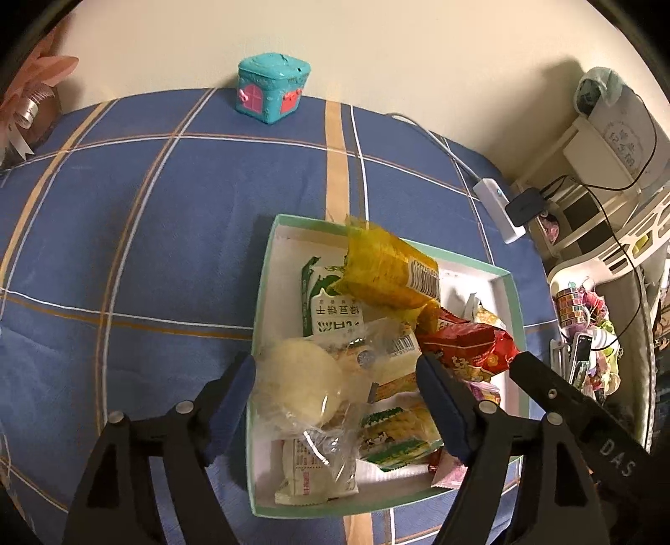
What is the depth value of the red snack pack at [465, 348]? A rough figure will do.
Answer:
Depth: 6 inches.
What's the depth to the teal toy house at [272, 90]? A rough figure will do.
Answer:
Maybe 9 inches.
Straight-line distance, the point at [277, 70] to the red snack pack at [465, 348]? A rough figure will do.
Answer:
Roughly 13 inches.
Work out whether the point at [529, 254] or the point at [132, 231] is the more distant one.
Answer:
The point at [529, 254] is further.
